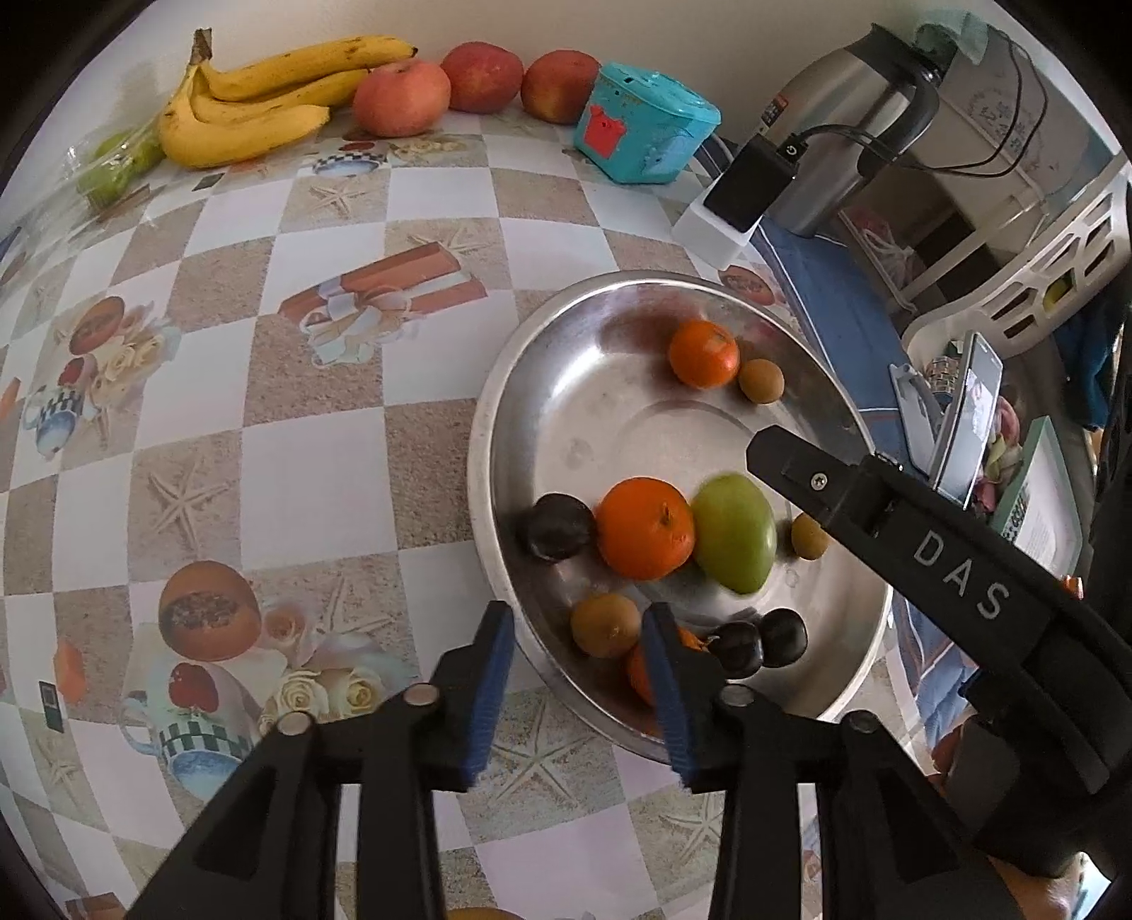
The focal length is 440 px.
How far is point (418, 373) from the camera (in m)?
0.177
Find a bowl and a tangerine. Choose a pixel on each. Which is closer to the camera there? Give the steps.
Bowl: at (584, 407), depth ~ 19.7 cm
Tangerine: at (646, 531), depth ~ 15.5 cm
Comparison: 15.5 < 19.7
Closer: tangerine
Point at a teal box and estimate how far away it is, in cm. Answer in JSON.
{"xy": [642, 126], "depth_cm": 21.5}
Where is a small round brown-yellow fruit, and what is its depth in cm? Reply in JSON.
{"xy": [607, 621], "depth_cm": 15.1}
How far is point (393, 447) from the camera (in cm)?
16.6
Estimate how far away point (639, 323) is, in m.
0.206
